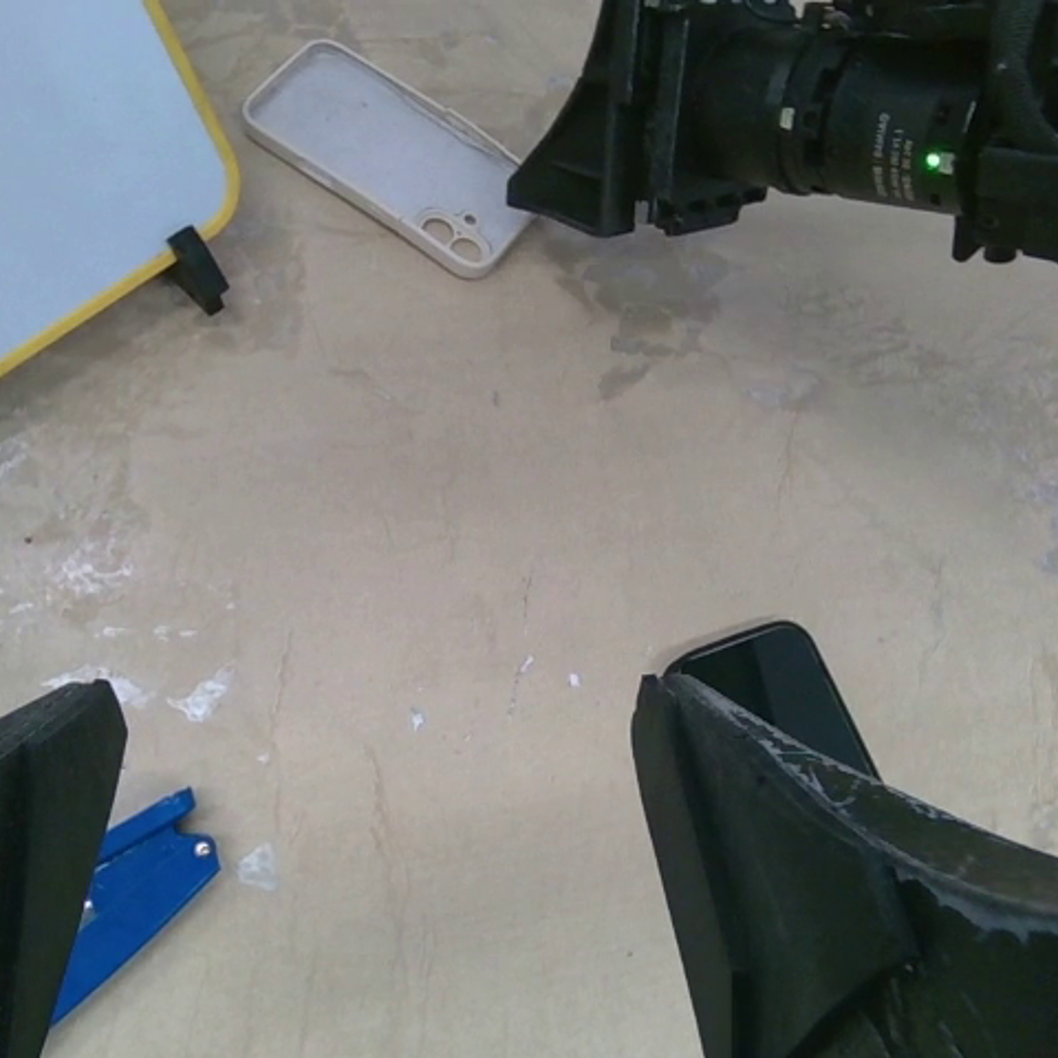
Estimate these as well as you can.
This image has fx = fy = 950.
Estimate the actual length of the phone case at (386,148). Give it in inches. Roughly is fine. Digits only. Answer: 6
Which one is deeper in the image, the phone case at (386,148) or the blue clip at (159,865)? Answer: phone case
